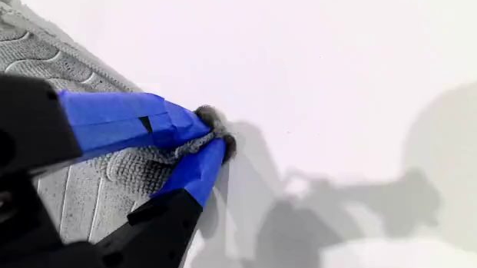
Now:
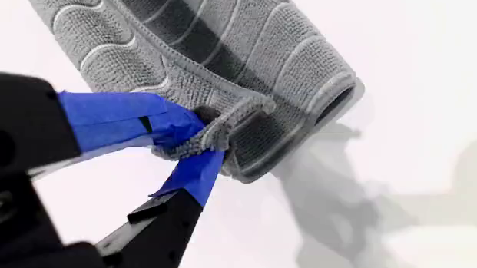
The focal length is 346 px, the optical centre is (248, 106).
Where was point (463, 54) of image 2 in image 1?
out of view
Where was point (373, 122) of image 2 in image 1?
out of view
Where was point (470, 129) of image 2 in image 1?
out of view
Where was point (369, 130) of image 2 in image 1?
out of view
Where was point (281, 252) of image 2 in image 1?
out of view
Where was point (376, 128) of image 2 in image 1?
out of view
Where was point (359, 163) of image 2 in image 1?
out of view
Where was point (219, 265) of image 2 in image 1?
out of view
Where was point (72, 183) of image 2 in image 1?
out of view
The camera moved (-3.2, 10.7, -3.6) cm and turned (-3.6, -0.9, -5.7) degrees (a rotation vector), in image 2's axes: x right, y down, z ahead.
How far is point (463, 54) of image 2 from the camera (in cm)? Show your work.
Same point in image 1: out of view, so can't triangulate
Estimated depth ~ 15.6 cm
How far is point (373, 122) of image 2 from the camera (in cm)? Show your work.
Same point in image 1: out of view, so can't triangulate
Estimated depth ~ 17.8 cm
